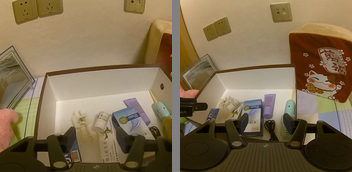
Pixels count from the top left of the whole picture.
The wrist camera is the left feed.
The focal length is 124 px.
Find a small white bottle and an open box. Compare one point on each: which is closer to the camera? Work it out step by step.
Small white bottle: pixel (101, 121), depth ≈ 29.0 cm
Open box: pixel (99, 87), depth ≈ 37.1 cm
Comparison: 29.0 < 37.1
Closer to the camera: small white bottle
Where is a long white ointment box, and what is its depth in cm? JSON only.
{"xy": [107, 143], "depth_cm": 27.4}
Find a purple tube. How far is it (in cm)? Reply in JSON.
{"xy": [141, 112], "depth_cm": 33.1}
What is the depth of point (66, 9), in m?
0.316
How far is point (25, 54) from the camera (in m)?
0.389
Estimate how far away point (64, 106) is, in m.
0.377
